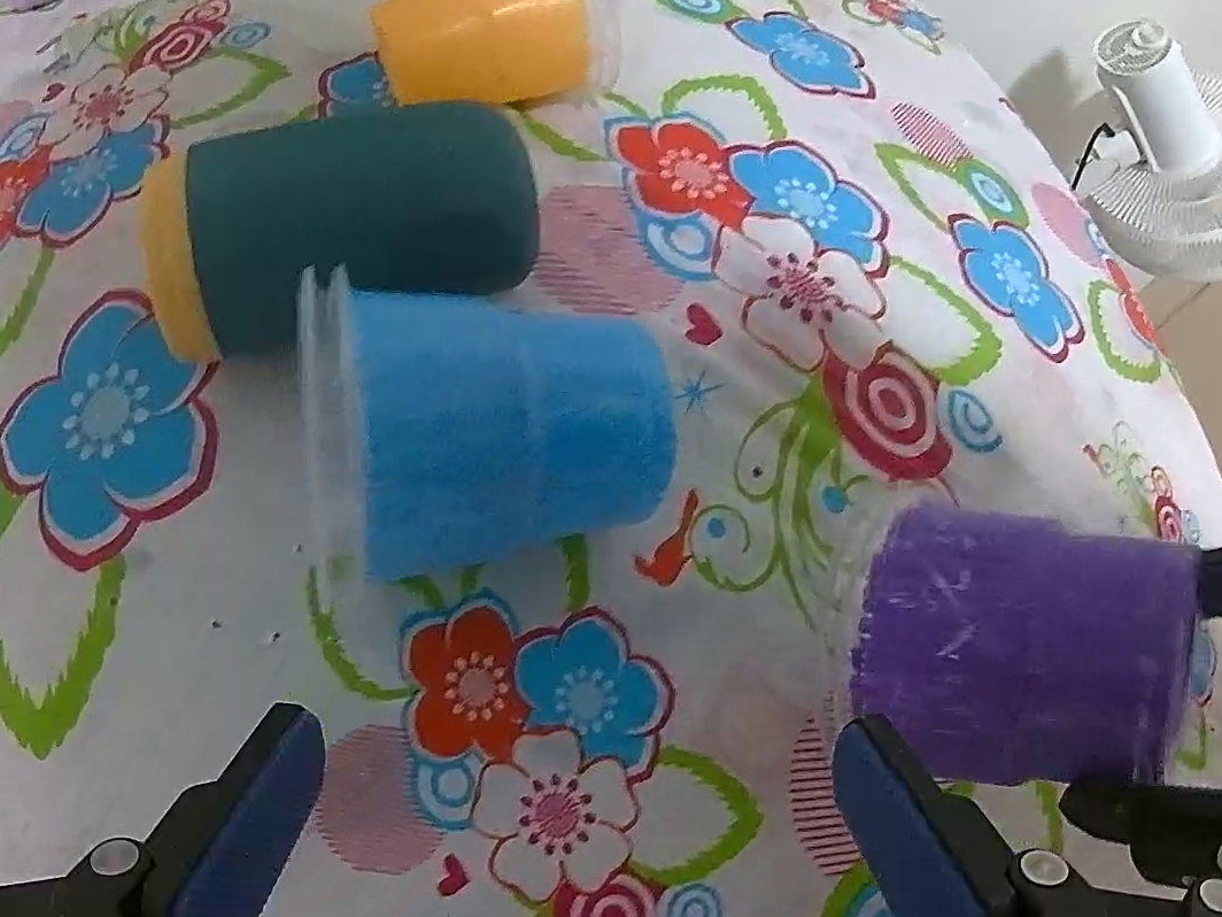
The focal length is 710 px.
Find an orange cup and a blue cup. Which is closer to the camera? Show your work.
Orange cup: at (518, 25), depth: about 20.8 cm
Blue cup: at (466, 430), depth: about 13.4 cm
Compare the depths: 13.4 < 20.8
Answer: blue cup
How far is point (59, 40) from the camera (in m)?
0.25
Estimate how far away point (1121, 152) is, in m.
0.49
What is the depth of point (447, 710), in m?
0.17
